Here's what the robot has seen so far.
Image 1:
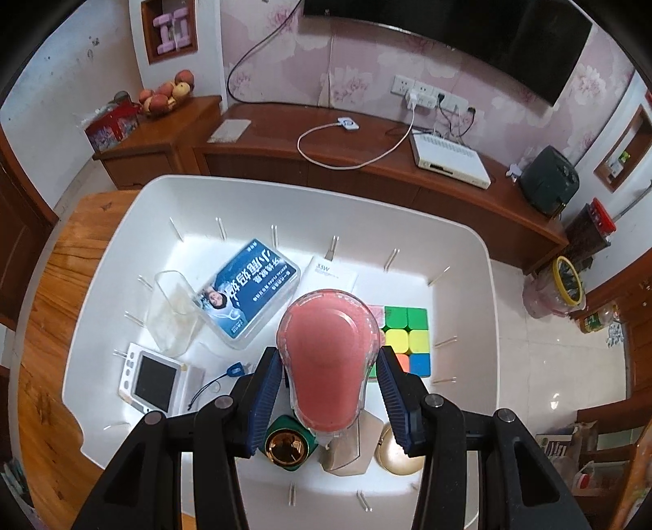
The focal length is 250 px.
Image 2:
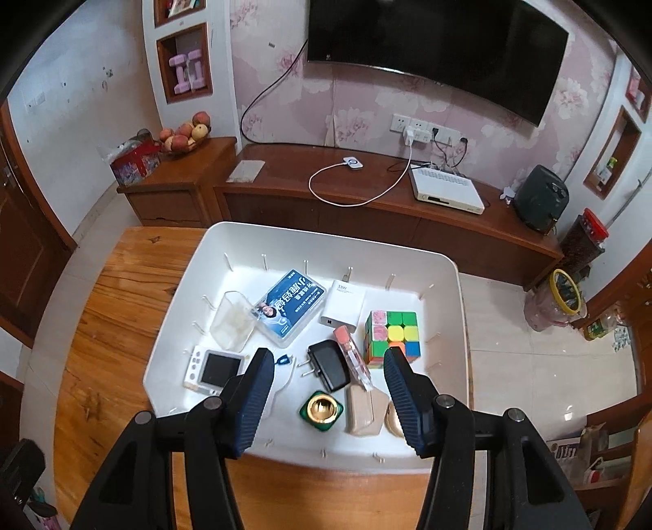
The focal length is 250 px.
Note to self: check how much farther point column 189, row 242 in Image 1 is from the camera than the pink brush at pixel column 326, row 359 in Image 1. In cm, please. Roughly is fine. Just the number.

14

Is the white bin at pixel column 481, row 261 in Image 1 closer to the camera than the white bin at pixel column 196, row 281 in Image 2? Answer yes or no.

yes

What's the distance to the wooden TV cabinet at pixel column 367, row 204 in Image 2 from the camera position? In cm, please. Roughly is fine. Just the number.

89

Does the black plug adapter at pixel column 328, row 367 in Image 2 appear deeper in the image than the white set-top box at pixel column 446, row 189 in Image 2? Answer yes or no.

no

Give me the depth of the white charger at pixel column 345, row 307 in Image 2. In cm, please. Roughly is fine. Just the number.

30

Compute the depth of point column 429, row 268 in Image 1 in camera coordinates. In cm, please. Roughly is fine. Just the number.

24

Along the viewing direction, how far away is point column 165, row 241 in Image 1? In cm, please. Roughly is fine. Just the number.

22

